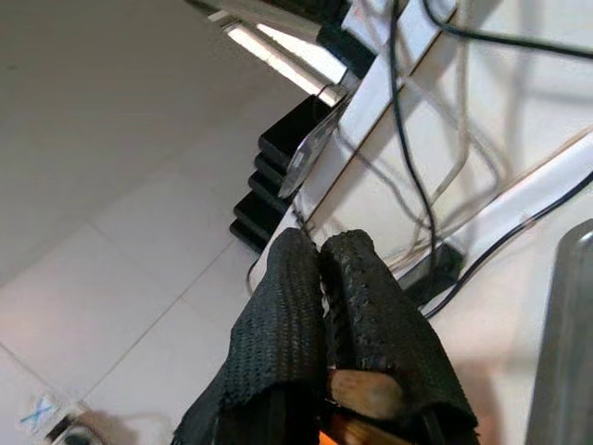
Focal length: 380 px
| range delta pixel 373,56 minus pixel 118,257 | -46 cm |
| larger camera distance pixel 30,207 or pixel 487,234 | pixel 30,207 |
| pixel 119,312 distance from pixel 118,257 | 13 cm |
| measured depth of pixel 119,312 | 84 cm |
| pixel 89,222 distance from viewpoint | 91 cm |
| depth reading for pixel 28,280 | 84 cm |
